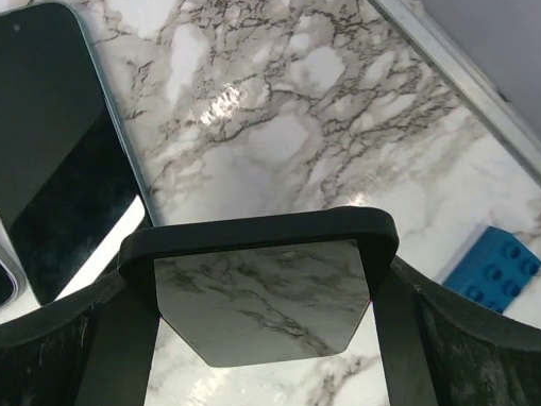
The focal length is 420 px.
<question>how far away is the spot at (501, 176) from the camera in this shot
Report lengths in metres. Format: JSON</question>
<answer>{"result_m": 0.244}</answer>
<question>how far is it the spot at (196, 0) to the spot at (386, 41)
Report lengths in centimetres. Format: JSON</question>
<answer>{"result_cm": 10.3}</answer>
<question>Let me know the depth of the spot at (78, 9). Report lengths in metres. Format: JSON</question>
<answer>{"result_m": 0.206}</answer>
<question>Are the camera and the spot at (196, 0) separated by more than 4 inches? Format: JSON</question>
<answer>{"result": true}</answer>
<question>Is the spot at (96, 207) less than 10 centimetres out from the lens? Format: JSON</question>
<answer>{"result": false}</answer>
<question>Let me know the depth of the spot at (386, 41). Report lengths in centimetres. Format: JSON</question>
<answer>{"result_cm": 22.5}</answer>
